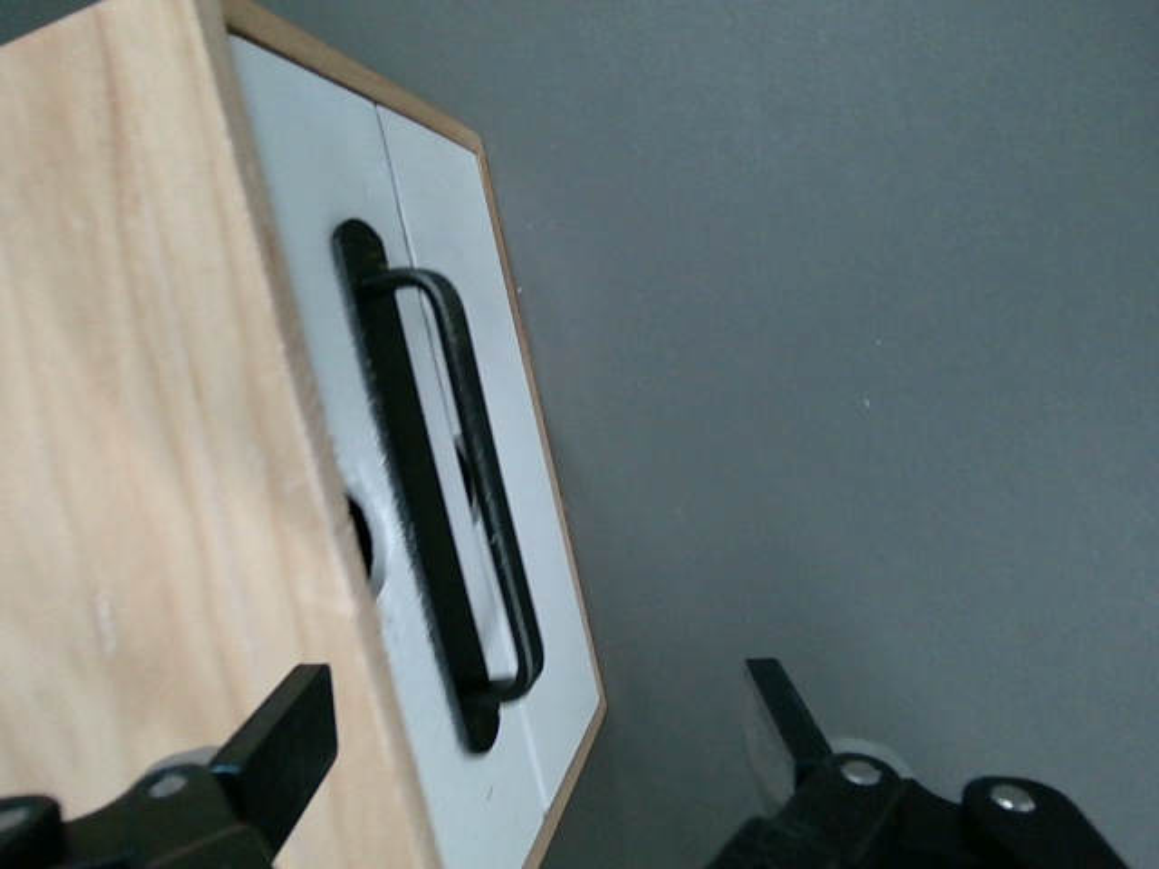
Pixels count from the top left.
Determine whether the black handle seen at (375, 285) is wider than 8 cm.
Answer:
nope
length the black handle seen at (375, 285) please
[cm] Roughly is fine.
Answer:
about 17 cm
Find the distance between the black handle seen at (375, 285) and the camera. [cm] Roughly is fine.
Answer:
about 25 cm
